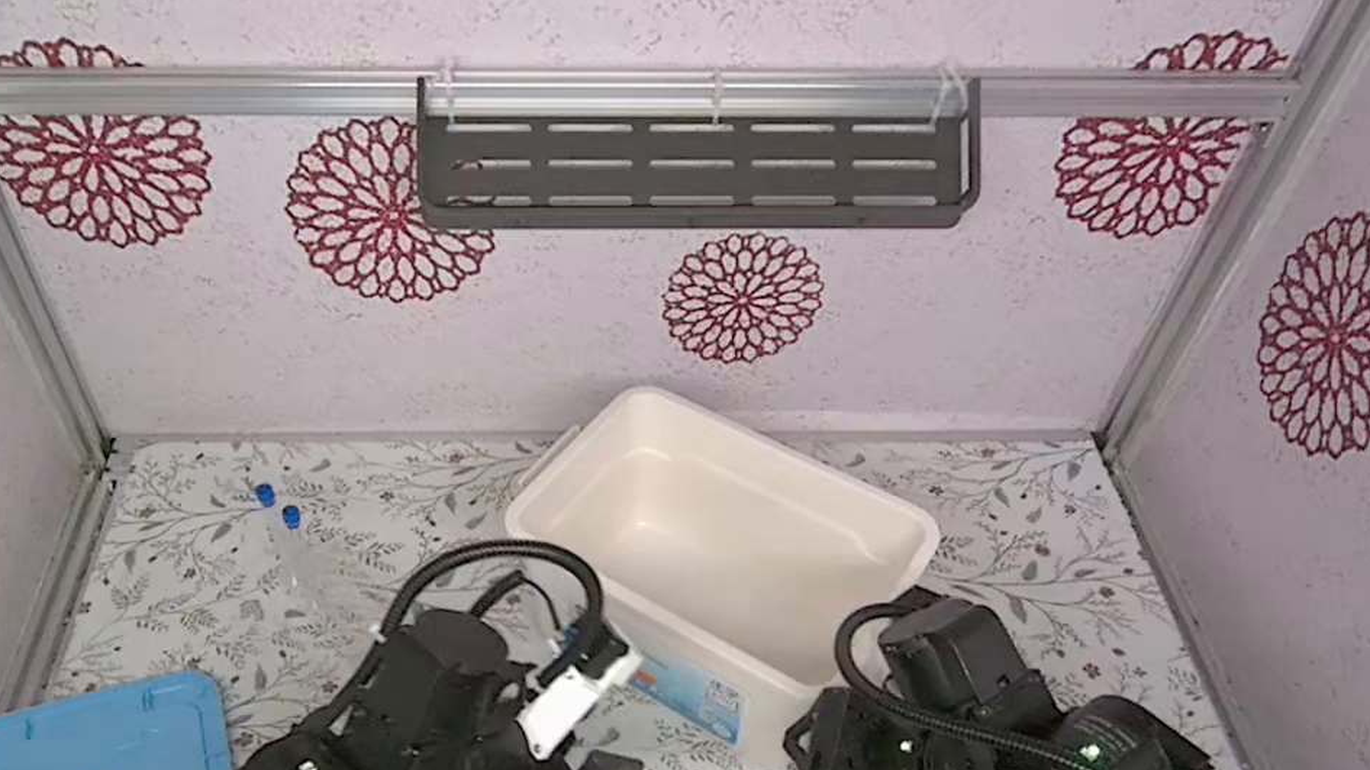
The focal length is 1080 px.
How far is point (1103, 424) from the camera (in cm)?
126.4
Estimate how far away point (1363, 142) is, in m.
0.917
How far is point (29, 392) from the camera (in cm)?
117.1
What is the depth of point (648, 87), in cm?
93.7
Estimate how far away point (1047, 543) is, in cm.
115.4
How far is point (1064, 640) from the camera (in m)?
1.070
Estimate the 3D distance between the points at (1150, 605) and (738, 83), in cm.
66.0
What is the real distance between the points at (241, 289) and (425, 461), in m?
0.270
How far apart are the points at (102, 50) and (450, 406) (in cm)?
49.5
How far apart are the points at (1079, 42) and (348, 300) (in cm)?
72.5
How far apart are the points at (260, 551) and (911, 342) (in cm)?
74.4
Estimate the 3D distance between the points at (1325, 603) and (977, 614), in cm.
58.7
